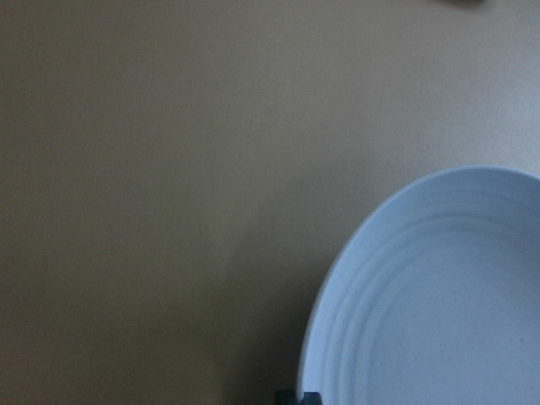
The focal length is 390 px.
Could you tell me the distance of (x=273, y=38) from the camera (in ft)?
0.827

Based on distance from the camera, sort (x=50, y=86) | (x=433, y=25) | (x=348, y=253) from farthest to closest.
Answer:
(x=433, y=25) → (x=50, y=86) → (x=348, y=253)

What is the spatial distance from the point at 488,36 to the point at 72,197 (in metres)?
0.338

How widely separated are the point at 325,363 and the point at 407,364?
47 mm

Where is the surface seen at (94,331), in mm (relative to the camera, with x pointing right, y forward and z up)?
(-78, 175, -57)

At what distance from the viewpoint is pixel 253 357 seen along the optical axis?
0.635 feet

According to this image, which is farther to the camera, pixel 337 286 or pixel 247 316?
pixel 247 316

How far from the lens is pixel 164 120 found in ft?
0.698

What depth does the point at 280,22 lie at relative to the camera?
0.846 ft

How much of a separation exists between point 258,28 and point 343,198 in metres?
0.122

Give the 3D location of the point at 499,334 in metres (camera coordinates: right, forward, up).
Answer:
(0.121, 0.205, -0.069)

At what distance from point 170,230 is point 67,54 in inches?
4.27

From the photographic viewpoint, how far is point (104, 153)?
197mm

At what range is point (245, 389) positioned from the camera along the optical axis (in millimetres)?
188

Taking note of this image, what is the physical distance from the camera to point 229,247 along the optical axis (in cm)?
20.5

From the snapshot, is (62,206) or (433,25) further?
(433,25)

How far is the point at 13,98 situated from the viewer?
190 mm

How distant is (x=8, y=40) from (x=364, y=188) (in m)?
0.210

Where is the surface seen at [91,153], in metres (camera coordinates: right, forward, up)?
(-0.089, 0.195, 0.025)

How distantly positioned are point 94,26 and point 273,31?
0.108m

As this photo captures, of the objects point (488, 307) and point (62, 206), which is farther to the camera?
point (488, 307)

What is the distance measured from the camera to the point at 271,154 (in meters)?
0.228

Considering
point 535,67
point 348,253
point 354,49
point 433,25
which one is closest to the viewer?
point 348,253
